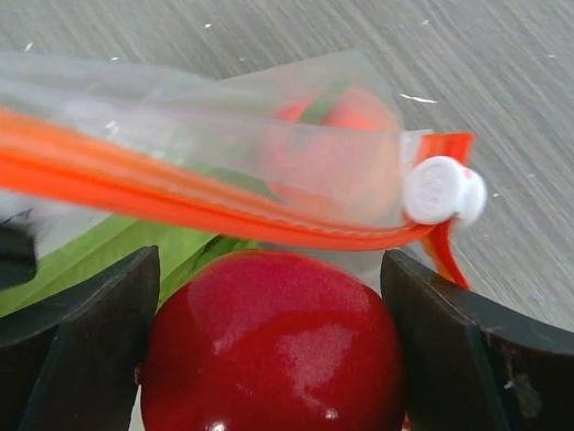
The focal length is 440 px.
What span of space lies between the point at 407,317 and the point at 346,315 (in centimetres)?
2.1

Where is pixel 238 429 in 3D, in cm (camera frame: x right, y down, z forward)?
(-1.1, 4.7, 9.5)

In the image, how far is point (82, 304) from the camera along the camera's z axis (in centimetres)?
9.3

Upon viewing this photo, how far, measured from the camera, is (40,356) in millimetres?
74

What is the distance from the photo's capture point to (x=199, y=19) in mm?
311

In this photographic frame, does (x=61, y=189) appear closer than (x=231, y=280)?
Yes

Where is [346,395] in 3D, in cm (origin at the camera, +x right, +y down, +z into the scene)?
(1.4, 4.1, 10.0)

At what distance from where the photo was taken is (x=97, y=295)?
0.325 ft

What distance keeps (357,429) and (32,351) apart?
0.070 metres

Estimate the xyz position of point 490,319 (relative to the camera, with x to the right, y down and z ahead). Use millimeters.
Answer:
(40, 20, 86)

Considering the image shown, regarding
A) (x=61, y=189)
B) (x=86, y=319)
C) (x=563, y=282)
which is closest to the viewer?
(x=61, y=189)

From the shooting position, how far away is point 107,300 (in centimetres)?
10.2

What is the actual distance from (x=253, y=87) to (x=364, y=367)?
0.241 metres

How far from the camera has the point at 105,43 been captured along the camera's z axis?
0.313m

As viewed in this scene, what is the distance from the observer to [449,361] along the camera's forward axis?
0.092 metres

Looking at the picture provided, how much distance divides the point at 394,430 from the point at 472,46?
0.901ft

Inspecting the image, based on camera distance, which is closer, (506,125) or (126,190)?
(126,190)

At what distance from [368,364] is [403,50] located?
255 millimetres

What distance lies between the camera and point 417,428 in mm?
114

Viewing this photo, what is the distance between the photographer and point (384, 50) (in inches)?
11.89

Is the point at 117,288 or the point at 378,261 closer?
the point at 117,288

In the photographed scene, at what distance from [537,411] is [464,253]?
0.240 metres

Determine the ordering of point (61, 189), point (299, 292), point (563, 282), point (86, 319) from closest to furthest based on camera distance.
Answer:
point (61, 189)
point (86, 319)
point (299, 292)
point (563, 282)
